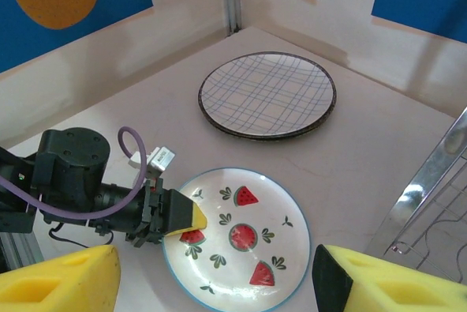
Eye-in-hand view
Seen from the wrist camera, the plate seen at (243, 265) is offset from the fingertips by 0.04 meters to the right.
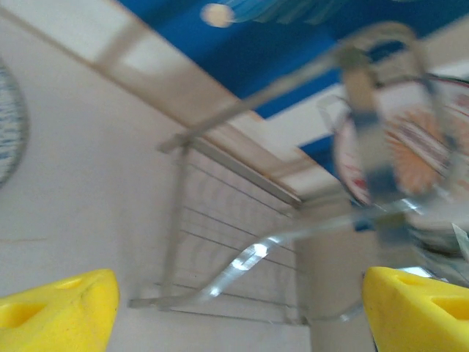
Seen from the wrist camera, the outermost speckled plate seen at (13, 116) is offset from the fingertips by 0.26 meters to the left.
